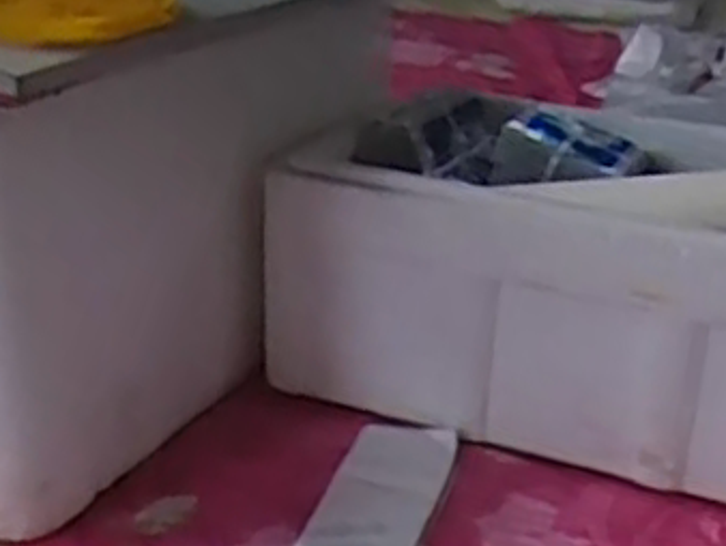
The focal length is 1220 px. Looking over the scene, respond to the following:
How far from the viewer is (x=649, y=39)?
1634mm

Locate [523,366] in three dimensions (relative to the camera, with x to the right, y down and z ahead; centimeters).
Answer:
(9.0, 5.2, 67.9)

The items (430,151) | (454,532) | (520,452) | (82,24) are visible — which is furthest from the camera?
(430,151)

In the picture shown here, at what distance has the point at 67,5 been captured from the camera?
23.80 inches

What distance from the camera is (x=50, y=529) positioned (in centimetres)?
62.0

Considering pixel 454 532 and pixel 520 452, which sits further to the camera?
pixel 520 452

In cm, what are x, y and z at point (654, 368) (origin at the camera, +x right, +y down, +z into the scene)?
(15.7, 5.1, 65.0)

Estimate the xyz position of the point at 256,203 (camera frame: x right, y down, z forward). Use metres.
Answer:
(-0.062, -0.041, 0.721)

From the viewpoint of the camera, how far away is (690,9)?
6.807 feet

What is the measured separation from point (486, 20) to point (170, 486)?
1.30 metres

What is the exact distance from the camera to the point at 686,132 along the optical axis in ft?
2.76

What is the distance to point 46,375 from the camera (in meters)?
0.60

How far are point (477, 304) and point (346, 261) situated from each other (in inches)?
3.09

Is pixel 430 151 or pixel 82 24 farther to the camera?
pixel 430 151

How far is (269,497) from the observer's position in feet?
2.18

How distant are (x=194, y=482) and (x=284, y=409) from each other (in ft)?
0.30

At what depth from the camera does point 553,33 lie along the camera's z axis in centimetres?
179.9

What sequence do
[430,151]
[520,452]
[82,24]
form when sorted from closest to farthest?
1. [82,24]
2. [520,452]
3. [430,151]

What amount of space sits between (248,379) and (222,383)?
0.02 metres

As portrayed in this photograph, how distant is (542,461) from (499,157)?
0.670 feet

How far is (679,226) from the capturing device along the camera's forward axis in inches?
25.03

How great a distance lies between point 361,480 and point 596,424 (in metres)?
0.13

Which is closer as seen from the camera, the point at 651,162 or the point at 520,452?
the point at 520,452
